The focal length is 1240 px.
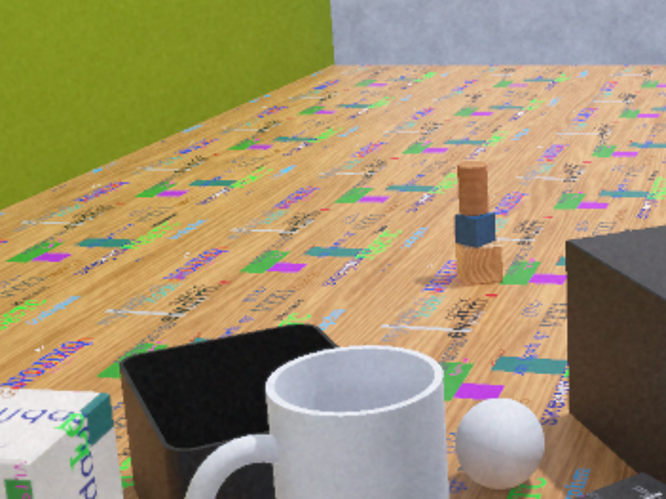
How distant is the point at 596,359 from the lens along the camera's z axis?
0.619m

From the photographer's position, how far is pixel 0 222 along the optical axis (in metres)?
1.144

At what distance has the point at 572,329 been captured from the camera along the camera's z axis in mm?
644

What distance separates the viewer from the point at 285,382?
480mm

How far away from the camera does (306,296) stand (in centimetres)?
88.6

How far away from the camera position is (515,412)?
57.8 cm
